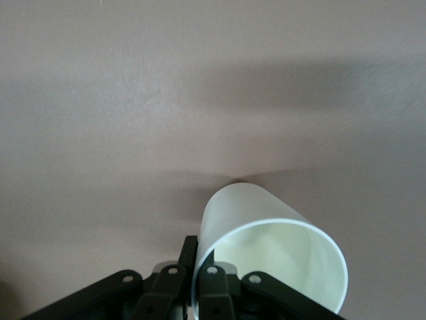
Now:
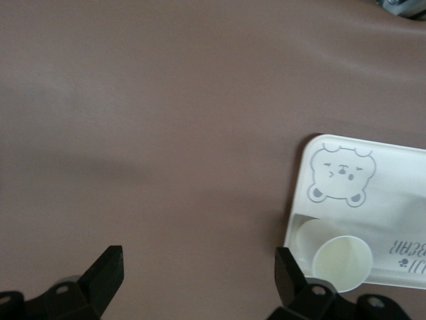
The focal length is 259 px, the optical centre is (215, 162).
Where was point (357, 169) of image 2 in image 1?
out of view
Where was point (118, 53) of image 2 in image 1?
[412, 30]
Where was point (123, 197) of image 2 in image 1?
[416, 277]
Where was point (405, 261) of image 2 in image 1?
out of view
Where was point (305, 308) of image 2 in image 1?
on the gripper
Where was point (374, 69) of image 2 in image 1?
out of view
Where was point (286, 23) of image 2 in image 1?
out of view
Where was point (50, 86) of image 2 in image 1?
[286, 122]
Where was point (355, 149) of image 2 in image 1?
out of view
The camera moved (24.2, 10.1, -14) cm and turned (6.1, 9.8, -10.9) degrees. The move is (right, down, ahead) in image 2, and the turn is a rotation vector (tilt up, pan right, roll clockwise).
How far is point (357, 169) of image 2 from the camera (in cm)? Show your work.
Same point in image 1: out of view, so can't triangulate
Estimated depth ≈ 38.5 cm
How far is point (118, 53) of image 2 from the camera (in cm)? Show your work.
Same point in image 1: (412, 30)
Lens distortion: small
Corrected for the turn = (412, 30) rotated by (-6.1, -9.8, 10.9) degrees = (359, 104)
Parallax in x = 359 − 118 = 241 px
Pixels from centre = 359 − 215 = 144 px
Depth = (focal length × move right − pixels from centre × move ahead) ÷ parallax = (259 × 24.2 − 144 × (-14)) ÷ 241 = (6267.8 − (-2016)) ÷ 241 = 8283.8 ÷ 241 = 34.4 cm
